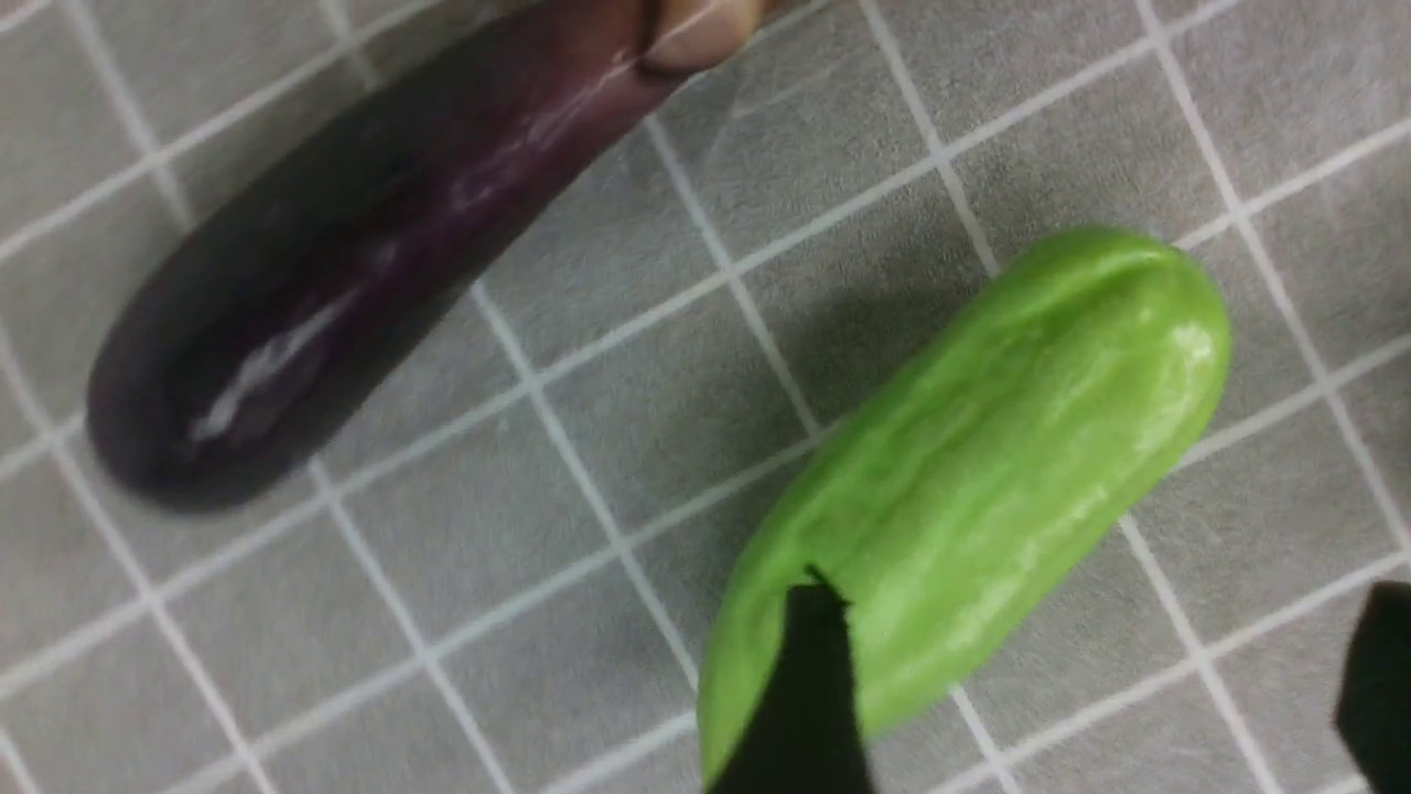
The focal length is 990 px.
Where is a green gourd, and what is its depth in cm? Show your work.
Pixel: (992, 473)
Edges: (847, 421), (1036, 606)
Apparent span = √((1036 − 847)² + (606 − 421)²) = 264 px
True span ≈ 4.4 cm
Depth = focal length × true span / apparent span = 990 × 4.4 / 264 = 16.5 cm
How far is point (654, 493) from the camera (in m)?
0.208
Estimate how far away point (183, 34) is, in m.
0.209
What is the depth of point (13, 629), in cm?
22.0
